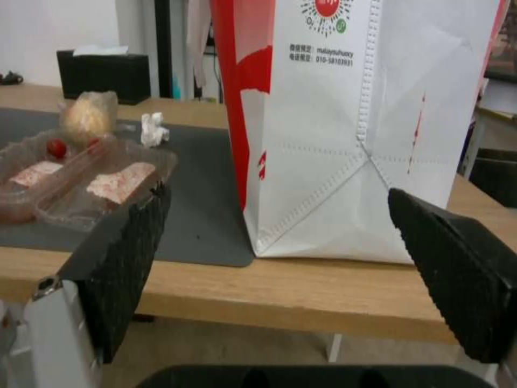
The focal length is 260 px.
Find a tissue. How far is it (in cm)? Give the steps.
Location: (153, 129)
Endpoints: (141, 129), (168, 129)
Apparent span = 168 - 141 = 27 px
Physical span ≈ 5.3 cm
Distance from the camera = focal length × physical span / apparent span = 260 × 5.3 / 27 = 51.0 cm
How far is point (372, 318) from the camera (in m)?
0.25
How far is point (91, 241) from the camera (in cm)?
8.4
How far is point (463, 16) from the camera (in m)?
0.23
